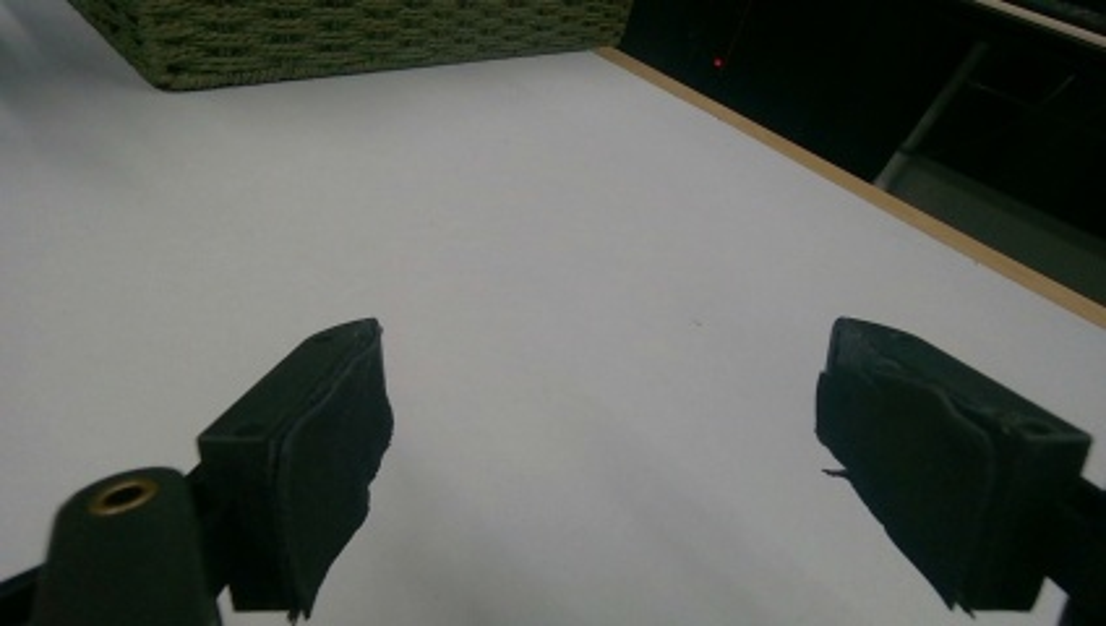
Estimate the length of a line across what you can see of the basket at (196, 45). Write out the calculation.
Physical size ≈ 35.2 cm
Opposite edges: (113, 45), (606, 45)
Size in pixels = 606 - 113 = 493 px
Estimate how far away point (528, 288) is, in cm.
23.2
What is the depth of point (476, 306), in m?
0.216
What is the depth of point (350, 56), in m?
0.332
